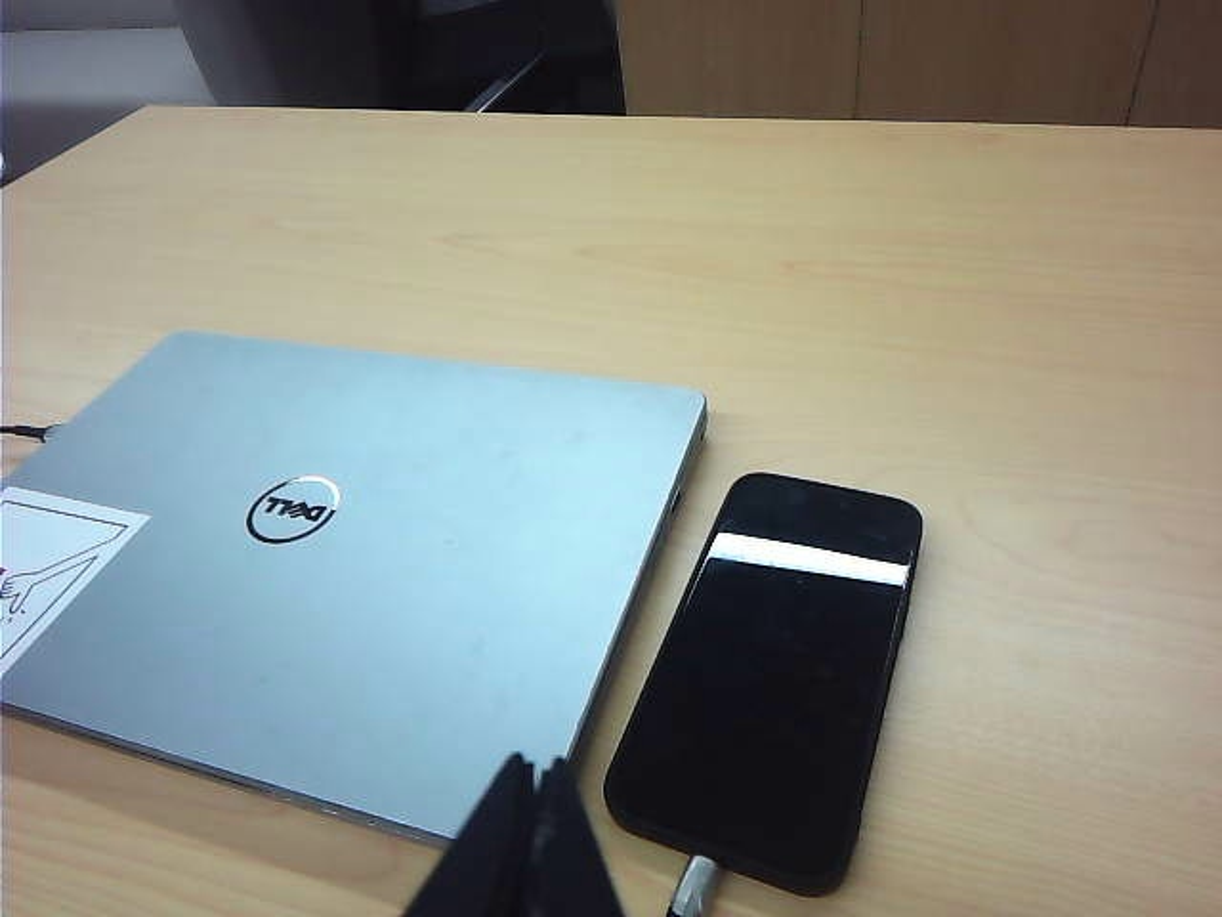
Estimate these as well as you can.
the phone measured width: 79 mm
Euclidean the silver laptop at (367,600)–the phone at (745,755): 156 mm
the silver laptop z distance from camera: 341 mm
